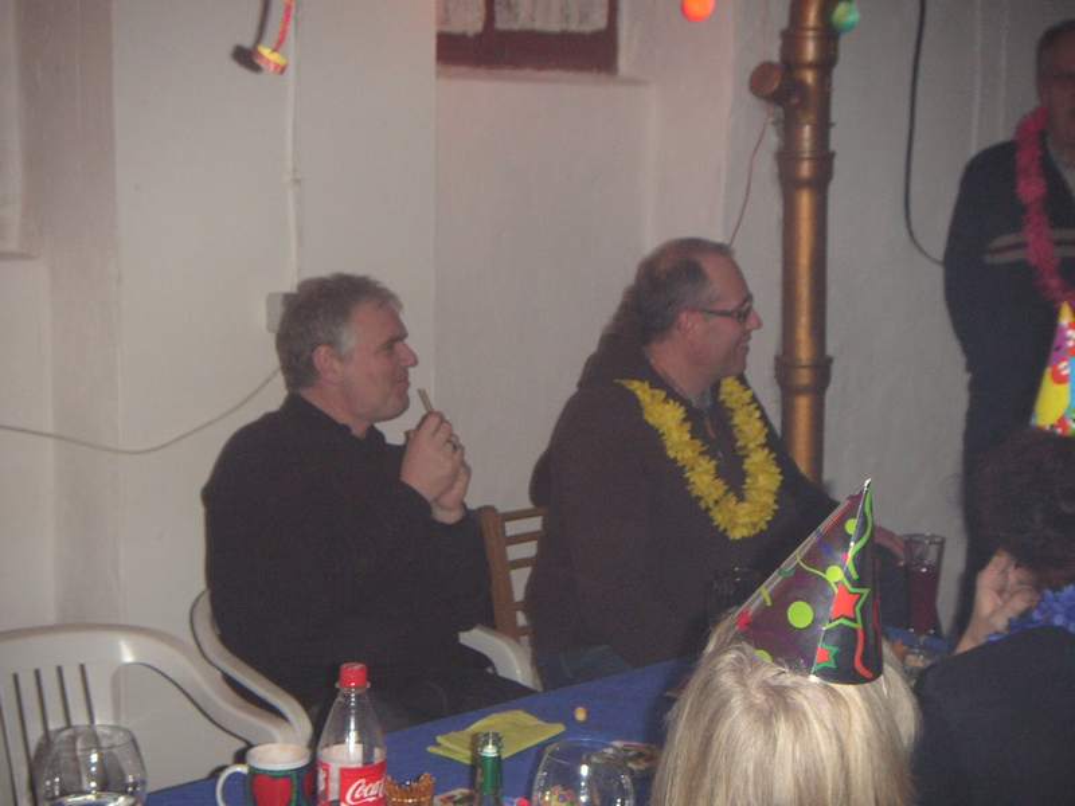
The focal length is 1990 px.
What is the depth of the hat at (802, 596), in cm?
157.5
